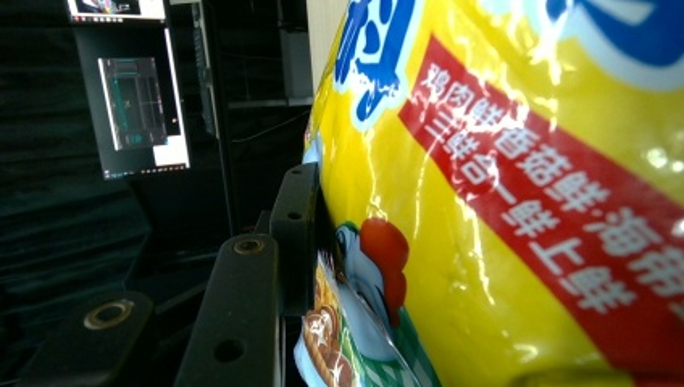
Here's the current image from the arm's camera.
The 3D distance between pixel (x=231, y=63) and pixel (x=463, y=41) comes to 1.882 meters.
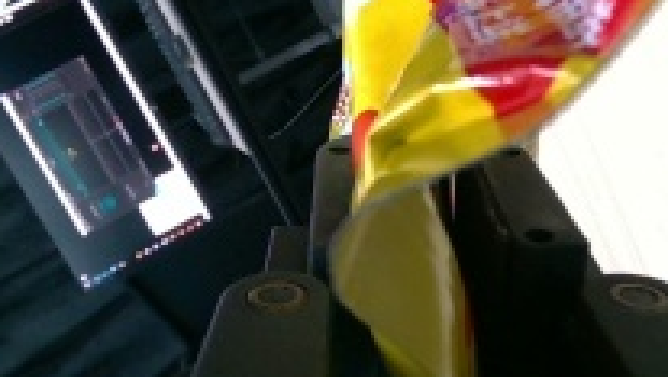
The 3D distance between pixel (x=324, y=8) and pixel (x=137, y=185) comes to 0.625 meters.
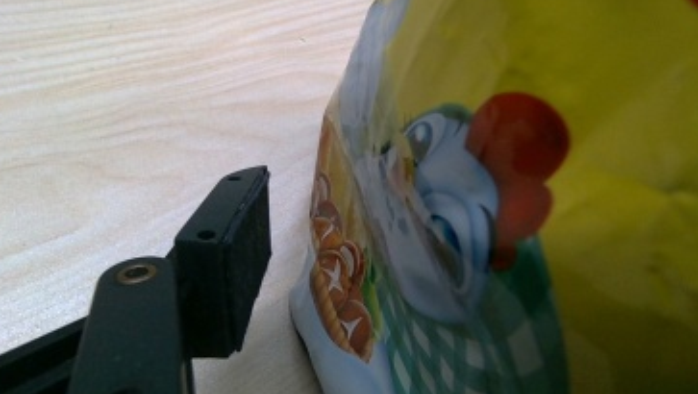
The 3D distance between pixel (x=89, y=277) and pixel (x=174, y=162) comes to 0.046 meters.
